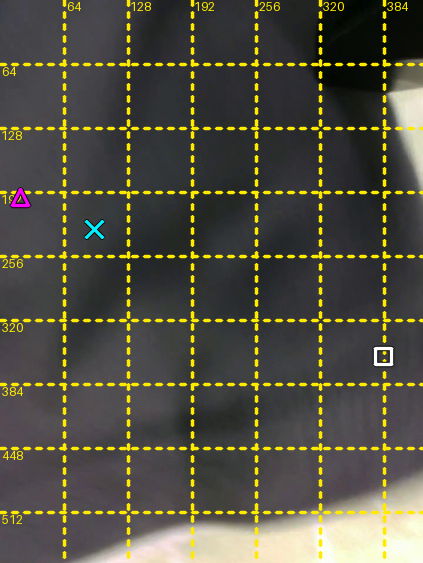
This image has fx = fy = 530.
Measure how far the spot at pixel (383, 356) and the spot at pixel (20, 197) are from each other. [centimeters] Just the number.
10.9
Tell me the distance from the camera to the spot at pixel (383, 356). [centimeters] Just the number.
15.5
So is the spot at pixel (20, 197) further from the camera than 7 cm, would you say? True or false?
true
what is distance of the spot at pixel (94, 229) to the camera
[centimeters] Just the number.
13.5
